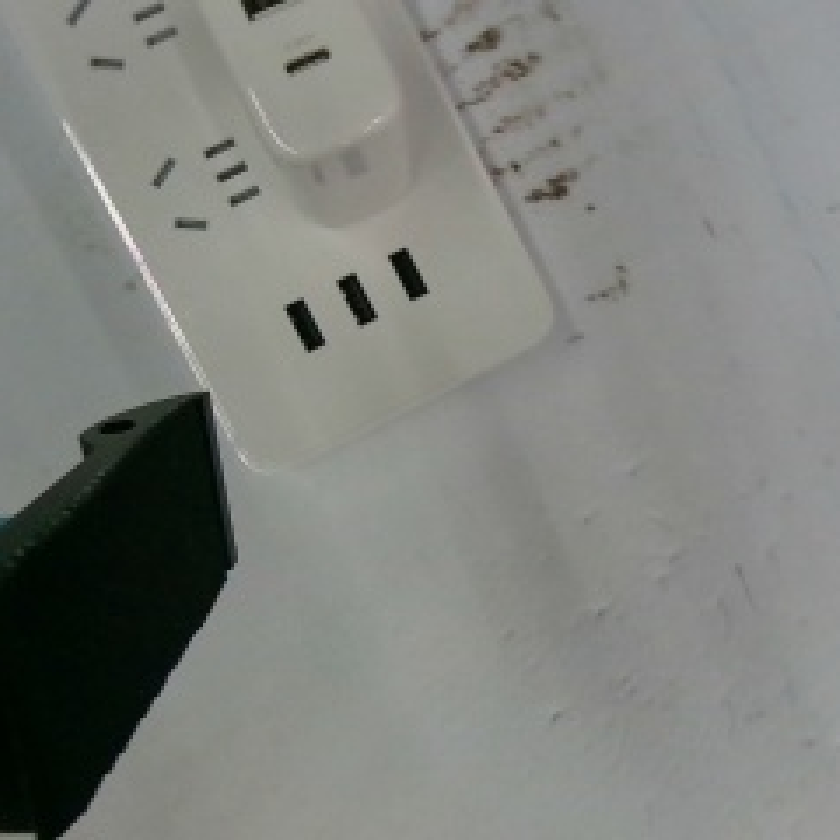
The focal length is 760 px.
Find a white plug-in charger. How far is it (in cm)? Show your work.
Pixel: (299, 43)
Opposite edges: (259, 121), (388, 57)
Apparent span = √((388 − 259)² + (121 − 57)²) = 144 px
True span ≈ 3.5 cm
Depth = focal length × true span ÷ apparent span = 760 × 3.5 ÷ 144 = 18.5 cm
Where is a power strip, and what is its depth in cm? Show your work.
Pixel: (264, 131)
Opposite edges: (127, 243), (443, 85)
Apparent span = √((443 − 127)² + (243 − 85)²) = 353 px
True span ≈ 8.5 cm
Depth = focal length × true span ÷ apparent span = 760 × 8.5 ÷ 353 = 18.3 cm
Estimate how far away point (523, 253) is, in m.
0.19
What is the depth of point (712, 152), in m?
0.22
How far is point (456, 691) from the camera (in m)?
0.22
